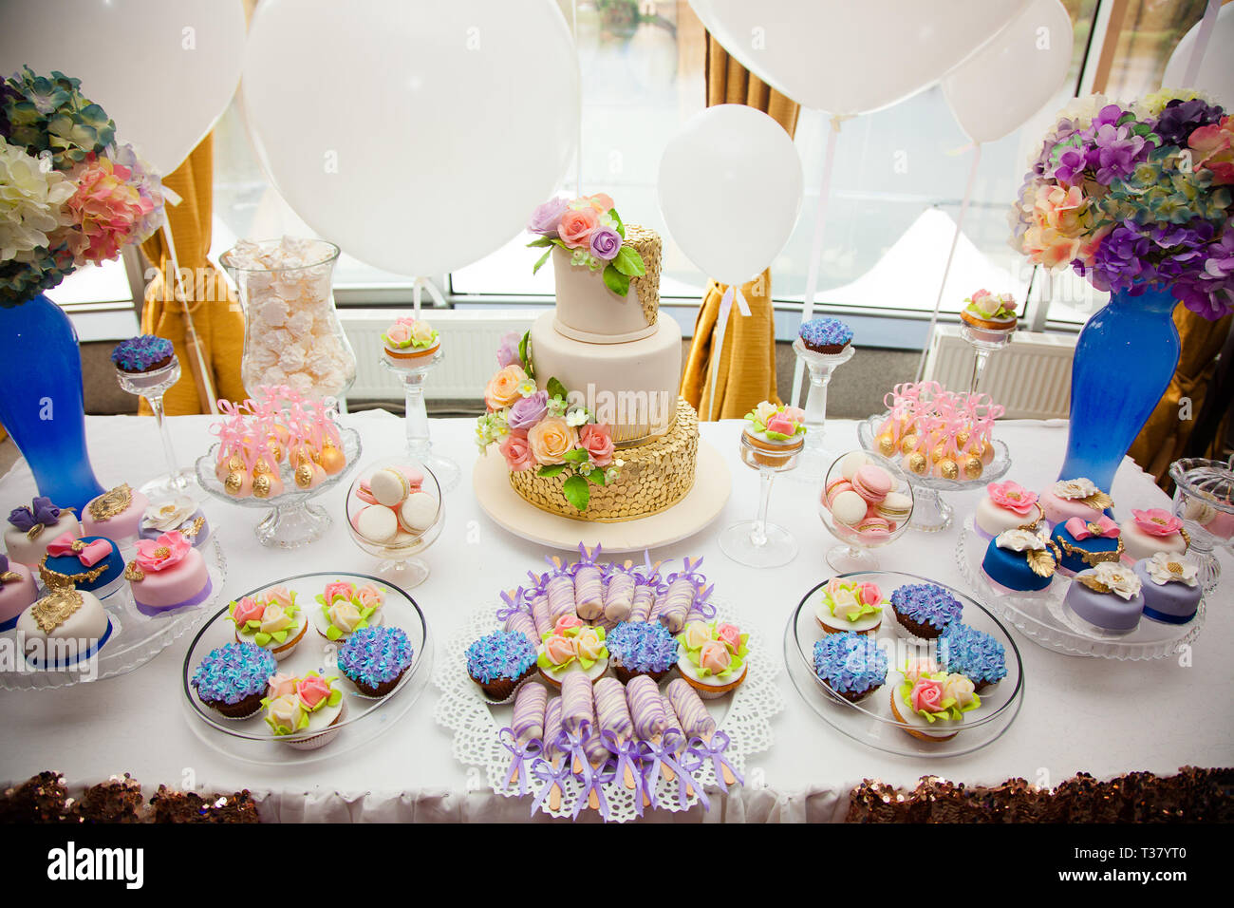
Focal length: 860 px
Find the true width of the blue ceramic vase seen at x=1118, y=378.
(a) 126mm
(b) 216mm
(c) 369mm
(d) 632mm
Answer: a
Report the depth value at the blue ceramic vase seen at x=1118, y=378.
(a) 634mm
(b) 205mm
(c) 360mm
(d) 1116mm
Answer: d
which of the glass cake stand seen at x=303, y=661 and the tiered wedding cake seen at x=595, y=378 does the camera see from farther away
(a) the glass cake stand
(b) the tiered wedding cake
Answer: b
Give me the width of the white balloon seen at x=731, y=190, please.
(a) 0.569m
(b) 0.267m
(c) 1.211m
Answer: b
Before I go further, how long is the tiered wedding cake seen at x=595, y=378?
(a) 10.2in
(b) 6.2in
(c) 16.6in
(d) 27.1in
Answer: c
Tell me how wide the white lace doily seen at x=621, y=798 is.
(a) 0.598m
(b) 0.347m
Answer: b
